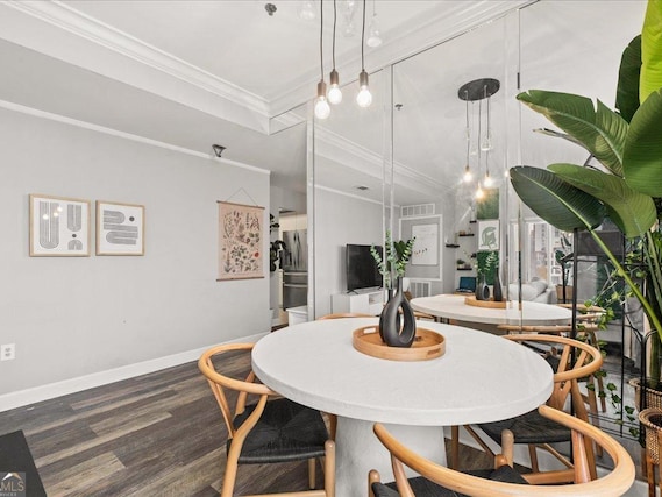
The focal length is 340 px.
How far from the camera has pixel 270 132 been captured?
3.32 metres

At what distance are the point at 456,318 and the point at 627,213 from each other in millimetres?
990

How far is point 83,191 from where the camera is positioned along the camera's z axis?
297cm

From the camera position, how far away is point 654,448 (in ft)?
3.75

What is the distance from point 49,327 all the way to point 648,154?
12.6 feet

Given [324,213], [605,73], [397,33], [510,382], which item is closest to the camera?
[510,382]

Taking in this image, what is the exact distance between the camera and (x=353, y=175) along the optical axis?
3.17 m

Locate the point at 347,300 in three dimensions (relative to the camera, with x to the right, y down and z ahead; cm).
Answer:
(16, 51, 327)

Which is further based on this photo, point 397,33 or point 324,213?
point 324,213

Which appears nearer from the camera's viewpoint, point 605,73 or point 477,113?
point 605,73

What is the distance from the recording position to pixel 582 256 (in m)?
1.68

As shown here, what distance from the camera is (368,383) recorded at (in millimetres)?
1040

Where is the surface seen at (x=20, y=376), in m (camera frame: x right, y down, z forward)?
(-2.46, 1.01, 2.60)

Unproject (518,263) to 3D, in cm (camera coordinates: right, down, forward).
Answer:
(106, 9, 194)

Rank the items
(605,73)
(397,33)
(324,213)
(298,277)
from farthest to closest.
1. (298,277)
2. (324,213)
3. (397,33)
4. (605,73)

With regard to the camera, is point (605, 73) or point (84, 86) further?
point (84, 86)

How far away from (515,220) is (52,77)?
122 inches

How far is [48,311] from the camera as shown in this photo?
2.77 m

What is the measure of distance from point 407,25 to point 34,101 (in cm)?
285

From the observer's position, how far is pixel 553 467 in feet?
5.74

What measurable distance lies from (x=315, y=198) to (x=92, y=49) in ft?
6.76

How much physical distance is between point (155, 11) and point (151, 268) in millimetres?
2326

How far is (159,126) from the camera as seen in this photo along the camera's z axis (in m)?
3.06
